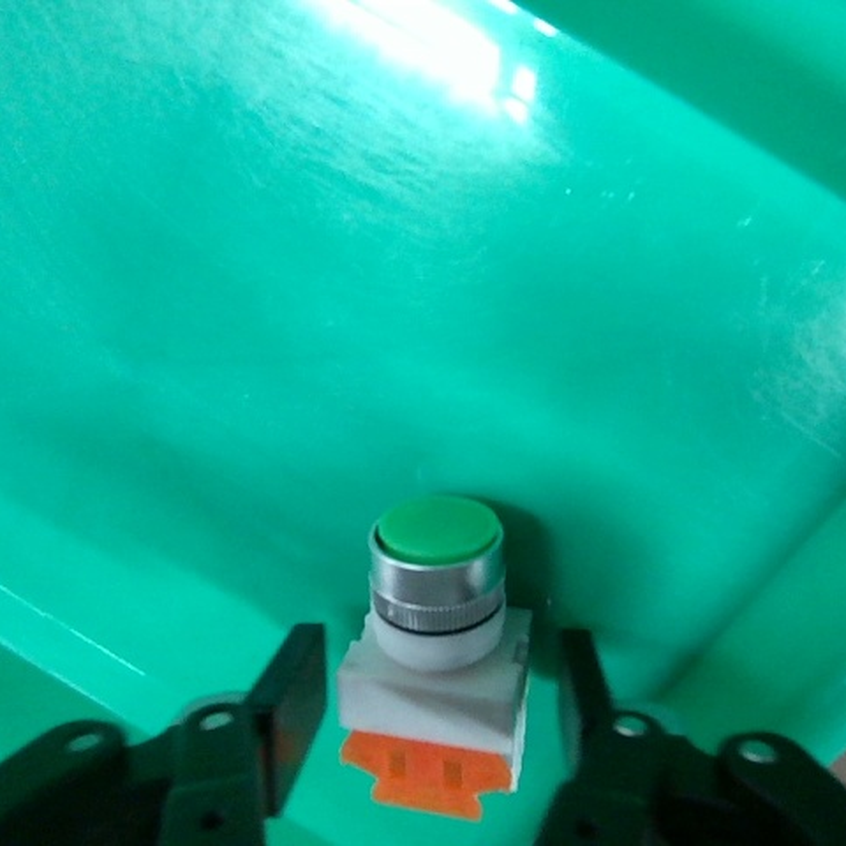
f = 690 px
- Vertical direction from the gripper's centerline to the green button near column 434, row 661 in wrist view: Up.
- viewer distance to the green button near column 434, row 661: 13cm.
